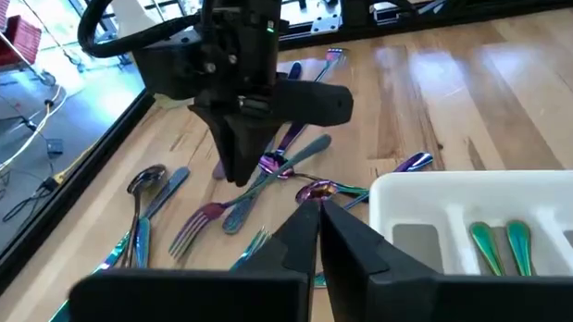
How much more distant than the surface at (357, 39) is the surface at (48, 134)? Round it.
roughly 1.66 metres

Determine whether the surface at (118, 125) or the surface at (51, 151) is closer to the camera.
the surface at (118, 125)

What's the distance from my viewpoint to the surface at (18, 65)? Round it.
roughly 2.72 metres

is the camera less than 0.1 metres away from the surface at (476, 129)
no

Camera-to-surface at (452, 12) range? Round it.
roughly 0.48 metres

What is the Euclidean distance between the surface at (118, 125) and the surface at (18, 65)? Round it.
roughly 3.22 metres

